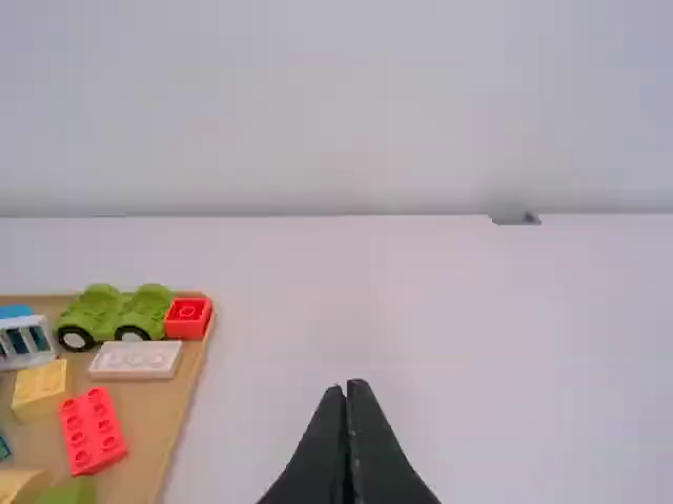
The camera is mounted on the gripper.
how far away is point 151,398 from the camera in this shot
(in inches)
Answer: roughly 12.2 inches
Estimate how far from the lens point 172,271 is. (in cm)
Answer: roughly 45.0 centimeters
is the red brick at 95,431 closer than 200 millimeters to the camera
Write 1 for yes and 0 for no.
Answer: 0
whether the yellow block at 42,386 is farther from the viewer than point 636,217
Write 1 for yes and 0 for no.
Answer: 0
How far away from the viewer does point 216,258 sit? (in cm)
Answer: roughly 47.1 centimeters
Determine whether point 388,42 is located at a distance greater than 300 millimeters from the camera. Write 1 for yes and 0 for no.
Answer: 1
